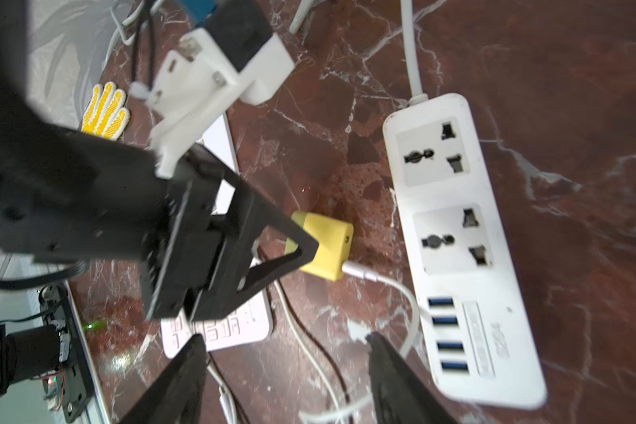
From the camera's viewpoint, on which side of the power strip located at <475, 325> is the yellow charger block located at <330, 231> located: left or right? left
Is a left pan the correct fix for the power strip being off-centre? no
